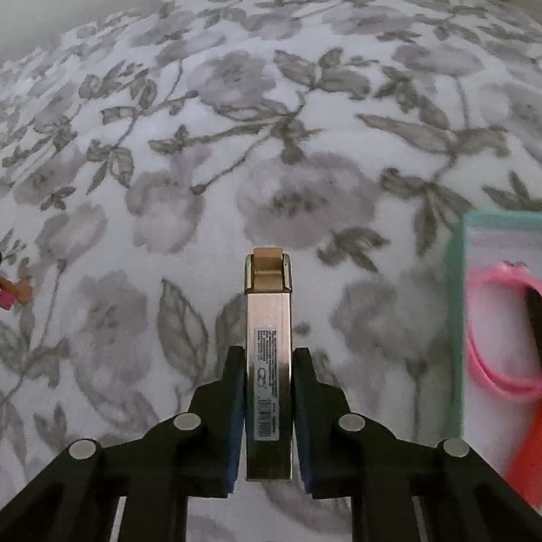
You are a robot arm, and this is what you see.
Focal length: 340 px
Say the depth of the slim metallic lighter.
11.8 cm.

How wide is the slim metallic lighter, so I know how far to open the claw?
1.3 cm.

